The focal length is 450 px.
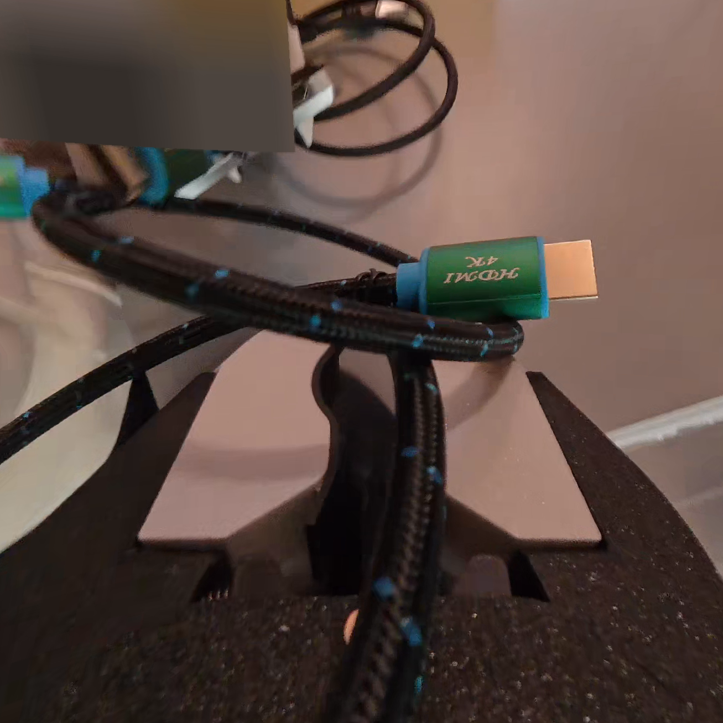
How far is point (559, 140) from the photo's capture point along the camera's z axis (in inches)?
11.60

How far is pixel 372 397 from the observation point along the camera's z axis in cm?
24.4

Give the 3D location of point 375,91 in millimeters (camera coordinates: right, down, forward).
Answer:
(11, -183, 287)

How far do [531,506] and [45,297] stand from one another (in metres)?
0.296

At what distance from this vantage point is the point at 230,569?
67mm

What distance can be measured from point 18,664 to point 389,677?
1.65 inches

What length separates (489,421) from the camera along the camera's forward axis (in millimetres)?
83

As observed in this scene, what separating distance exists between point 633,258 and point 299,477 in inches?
11.26

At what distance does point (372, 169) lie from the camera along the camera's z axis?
293mm

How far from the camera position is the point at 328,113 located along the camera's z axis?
0.942 ft

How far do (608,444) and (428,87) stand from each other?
0.313 metres

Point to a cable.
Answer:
(414,456)

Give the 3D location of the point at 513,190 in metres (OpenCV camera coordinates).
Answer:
(0.104, -0.117, 0.287)

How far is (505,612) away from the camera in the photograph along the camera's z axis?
0.177 ft

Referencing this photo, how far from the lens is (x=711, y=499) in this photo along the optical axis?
0.798 feet
